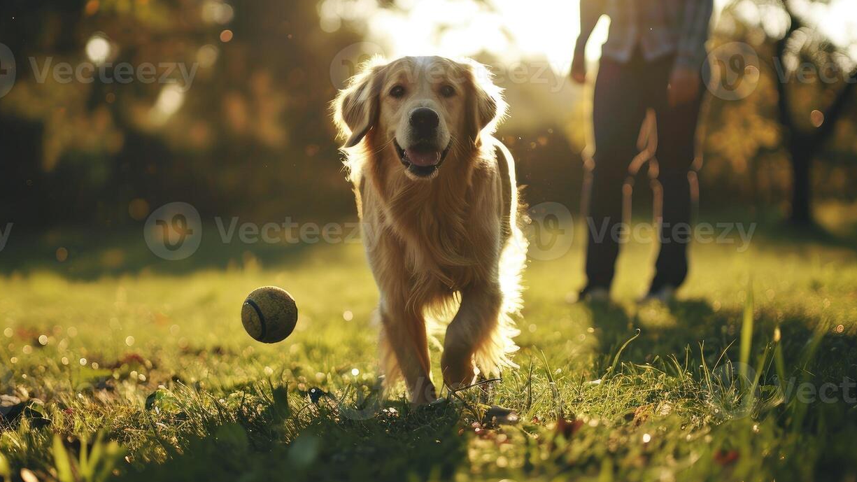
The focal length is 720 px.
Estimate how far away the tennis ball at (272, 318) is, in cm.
305.1
